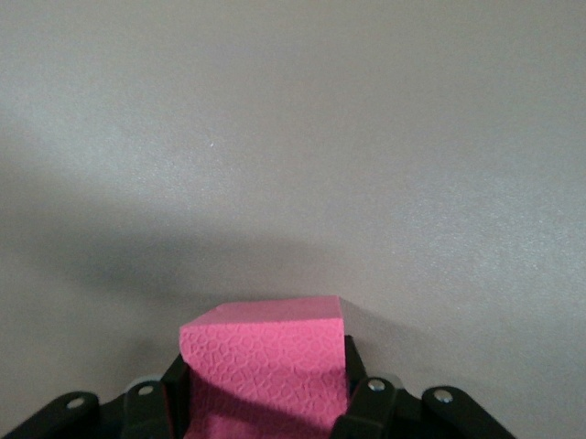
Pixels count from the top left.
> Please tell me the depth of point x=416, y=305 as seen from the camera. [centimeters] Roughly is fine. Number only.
18
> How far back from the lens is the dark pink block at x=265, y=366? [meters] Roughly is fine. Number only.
0.12
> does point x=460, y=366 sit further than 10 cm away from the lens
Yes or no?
yes
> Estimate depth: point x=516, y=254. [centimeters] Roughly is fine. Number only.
17
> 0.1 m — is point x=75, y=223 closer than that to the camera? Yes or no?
no
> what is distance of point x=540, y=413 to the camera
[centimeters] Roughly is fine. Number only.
17
